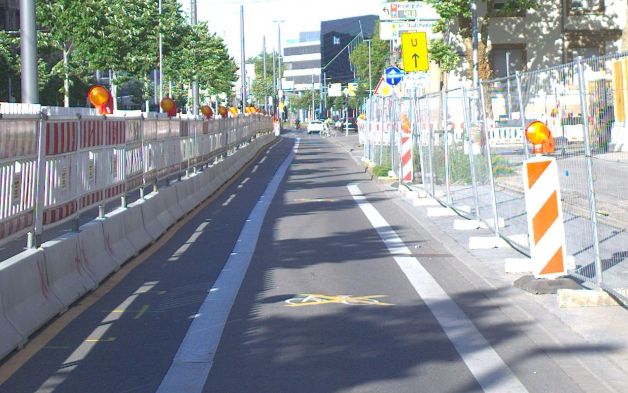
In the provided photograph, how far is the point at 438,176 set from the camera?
35.4 metres

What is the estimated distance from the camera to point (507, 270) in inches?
730

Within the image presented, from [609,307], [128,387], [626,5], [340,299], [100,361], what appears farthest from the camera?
[626,5]

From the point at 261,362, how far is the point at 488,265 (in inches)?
322

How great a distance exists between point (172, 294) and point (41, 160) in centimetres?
280

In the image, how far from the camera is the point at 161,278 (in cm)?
1731

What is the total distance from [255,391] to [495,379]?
1552 mm

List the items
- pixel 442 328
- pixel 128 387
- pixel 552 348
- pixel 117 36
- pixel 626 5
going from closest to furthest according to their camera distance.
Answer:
pixel 128 387
pixel 552 348
pixel 442 328
pixel 117 36
pixel 626 5

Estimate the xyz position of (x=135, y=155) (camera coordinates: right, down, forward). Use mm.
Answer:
(-2007, -459, 19962)

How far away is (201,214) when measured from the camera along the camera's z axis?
1089 inches

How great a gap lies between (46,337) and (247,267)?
656 centimetres

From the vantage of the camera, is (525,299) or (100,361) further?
(525,299)

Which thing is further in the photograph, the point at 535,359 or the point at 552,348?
the point at 552,348

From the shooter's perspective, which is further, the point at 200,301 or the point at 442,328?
the point at 200,301

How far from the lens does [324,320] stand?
44.9ft

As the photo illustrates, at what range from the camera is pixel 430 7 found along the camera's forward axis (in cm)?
5069

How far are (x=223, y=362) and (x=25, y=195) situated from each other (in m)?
2.14

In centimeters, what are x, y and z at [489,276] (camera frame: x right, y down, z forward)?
(177, 80, 1791)

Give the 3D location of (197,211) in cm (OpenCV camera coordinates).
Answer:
(-181, 23, 2764)

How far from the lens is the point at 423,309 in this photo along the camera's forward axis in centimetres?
1457

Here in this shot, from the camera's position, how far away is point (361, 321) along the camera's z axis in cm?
1373

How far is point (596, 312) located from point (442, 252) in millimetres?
7095

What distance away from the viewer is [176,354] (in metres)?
11.7
